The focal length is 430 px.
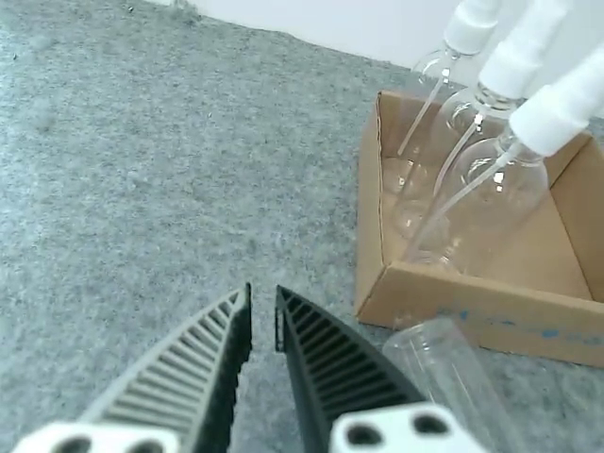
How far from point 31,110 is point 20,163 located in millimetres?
62

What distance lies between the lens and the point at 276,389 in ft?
0.752

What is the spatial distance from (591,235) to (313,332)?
320 mm

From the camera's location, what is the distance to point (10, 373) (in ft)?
0.709

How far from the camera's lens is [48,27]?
1.389 ft

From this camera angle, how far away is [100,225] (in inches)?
11.21

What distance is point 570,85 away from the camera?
178 millimetres

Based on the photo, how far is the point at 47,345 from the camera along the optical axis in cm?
22.7

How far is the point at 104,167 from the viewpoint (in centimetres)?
31.8

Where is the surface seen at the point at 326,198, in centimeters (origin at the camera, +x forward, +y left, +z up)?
(33.3, -1.9, 2.5)

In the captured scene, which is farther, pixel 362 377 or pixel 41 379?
pixel 41 379

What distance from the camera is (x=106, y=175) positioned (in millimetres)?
313

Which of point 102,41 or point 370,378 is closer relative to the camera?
point 370,378

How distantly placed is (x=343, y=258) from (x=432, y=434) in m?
0.229

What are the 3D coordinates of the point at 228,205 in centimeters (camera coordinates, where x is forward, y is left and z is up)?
(31.2, 5.3, 1.8)

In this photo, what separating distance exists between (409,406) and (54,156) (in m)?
0.326
